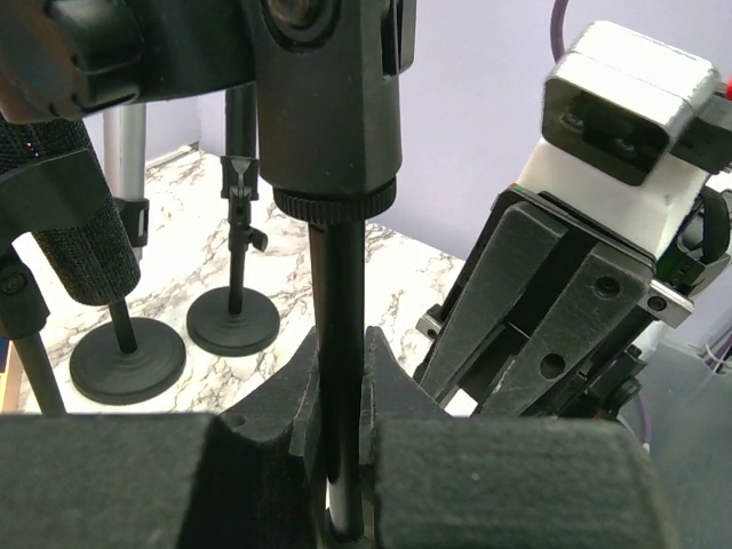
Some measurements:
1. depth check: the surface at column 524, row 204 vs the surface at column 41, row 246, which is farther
the surface at column 41, row 246
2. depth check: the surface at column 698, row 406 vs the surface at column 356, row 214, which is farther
the surface at column 698, row 406
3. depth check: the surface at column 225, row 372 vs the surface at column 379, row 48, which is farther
the surface at column 225, row 372
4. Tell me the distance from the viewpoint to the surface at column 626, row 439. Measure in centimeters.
about 3.4 centimetres
